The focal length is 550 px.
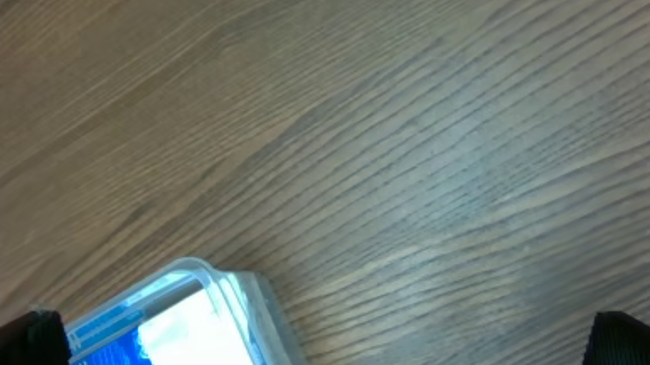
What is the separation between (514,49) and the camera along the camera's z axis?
0.368 m

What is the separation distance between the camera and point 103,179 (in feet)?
1.514

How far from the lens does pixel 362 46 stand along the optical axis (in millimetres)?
402

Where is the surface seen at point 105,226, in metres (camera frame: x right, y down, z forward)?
(-0.183, 0.036, 0.456)

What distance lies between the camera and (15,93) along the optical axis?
1.648 ft

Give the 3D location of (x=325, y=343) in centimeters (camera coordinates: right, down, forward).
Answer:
(0.0, 11.2, 38.9)

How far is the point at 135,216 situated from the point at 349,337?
199mm

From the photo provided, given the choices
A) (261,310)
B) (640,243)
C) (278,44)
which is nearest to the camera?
(640,243)

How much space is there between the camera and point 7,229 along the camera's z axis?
488 mm

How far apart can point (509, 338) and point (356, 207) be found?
0.130m

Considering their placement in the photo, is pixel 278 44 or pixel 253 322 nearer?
pixel 253 322

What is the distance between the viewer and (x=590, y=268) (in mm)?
343

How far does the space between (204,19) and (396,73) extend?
0.564 ft

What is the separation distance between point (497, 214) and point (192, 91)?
0.254 m

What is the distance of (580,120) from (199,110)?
281mm

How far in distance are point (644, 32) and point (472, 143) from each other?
12.9 centimetres

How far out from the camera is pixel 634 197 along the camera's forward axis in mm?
338

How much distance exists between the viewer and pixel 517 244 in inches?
14.03

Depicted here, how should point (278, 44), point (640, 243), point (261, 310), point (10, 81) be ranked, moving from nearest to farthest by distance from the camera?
point (640, 243), point (261, 310), point (278, 44), point (10, 81)

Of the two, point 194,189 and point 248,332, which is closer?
point 248,332

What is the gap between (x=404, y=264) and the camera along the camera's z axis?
377 millimetres

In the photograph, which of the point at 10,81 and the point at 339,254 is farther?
the point at 10,81

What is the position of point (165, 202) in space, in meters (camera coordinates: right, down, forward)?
(-0.128, 0.016, 0.440)
